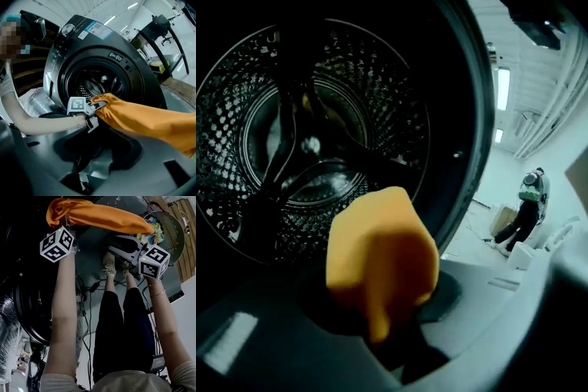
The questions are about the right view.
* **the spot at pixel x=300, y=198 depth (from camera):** 39.1 cm
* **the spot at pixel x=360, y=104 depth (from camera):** 39.3 cm
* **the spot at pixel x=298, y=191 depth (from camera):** 38.4 cm
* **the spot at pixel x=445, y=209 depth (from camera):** 20.7 cm
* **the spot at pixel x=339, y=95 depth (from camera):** 34.1 cm
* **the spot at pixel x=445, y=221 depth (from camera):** 20.4 cm
